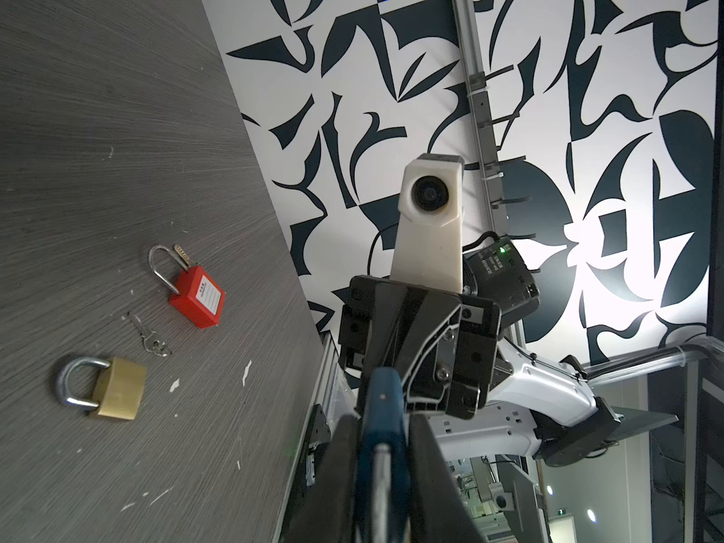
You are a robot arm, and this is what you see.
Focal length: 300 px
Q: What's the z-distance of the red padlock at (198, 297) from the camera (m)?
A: 0.296 metres
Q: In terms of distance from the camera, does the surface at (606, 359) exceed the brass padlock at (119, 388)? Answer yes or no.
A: yes
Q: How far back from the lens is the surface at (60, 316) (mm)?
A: 201 millimetres
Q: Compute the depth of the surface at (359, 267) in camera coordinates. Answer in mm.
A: 704 millimetres
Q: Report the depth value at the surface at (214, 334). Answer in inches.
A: 13.4 inches
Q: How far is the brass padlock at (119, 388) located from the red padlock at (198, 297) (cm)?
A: 9.5 centimetres
